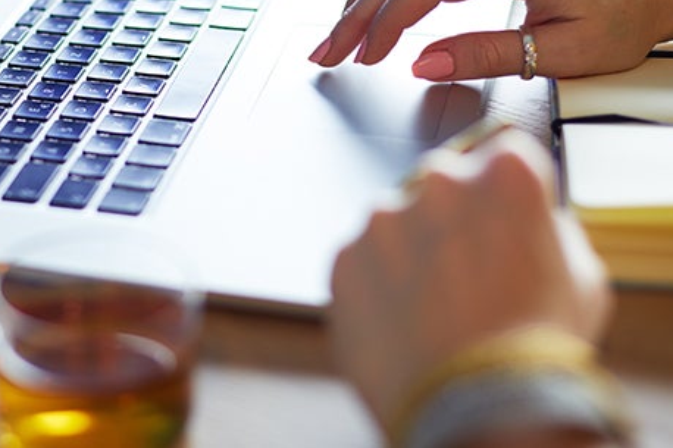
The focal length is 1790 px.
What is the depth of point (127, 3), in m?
0.74
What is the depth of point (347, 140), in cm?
63.2
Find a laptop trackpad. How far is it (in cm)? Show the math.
Location: (365, 94)
Edges: (265, 85), (479, 106)
Size in the image = √((479 − 265)² + (106 − 85)²) = 215 px
True size ≈ 8.0 cm
Distance from the camera = focal length × true size / size in the image = 1790 × 8.0 / 215 = 66.6 cm
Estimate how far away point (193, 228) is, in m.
0.59
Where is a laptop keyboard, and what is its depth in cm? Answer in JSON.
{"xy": [96, 81], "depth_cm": 67.7}
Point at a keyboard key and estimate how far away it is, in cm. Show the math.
Location: (199, 74)
Edges: (169, 118), (228, 31)
Size in the image = √((228 − 169)² + (118 − 31)²) = 105 px
True size ≈ 4.0 cm
Distance from the camera = focal length × true size / size in the image = 1790 × 4.0 / 105 = 68.2 cm
